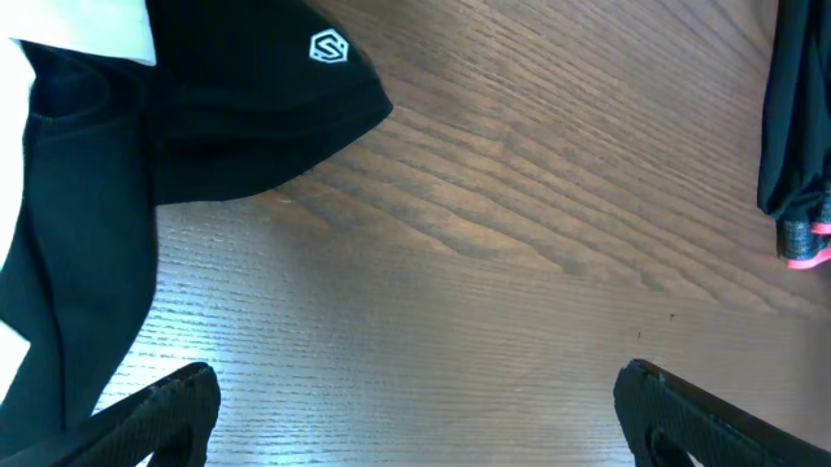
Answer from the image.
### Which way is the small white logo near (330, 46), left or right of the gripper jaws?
left

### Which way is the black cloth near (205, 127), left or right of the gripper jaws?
left

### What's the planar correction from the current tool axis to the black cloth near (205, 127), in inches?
3.4 to the left and 1.4 up

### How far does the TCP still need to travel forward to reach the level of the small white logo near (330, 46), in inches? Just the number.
5.5

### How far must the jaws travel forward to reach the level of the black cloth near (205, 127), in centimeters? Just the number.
10.0

